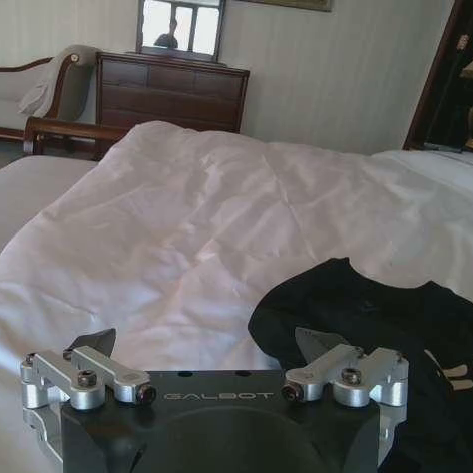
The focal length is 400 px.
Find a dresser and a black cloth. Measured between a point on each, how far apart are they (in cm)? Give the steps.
Dresser: at (197, 95), depth ≈ 299.1 cm
Black cloth: at (327, 305), depth ≈ 50.6 cm
Offset in the image plane ≈ 121.5 cm
Depth offset = 299.1 - 50.6 = 248.5 cm
Straight-line distance = √(offset in the image plane² + depth offset²) = √(121.5² + 248.5²) = 276.6 cm
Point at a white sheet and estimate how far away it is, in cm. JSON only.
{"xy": [166, 245], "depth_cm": 64.6}
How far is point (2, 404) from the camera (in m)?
0.308
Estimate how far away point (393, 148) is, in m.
3.544
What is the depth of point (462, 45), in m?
3.026
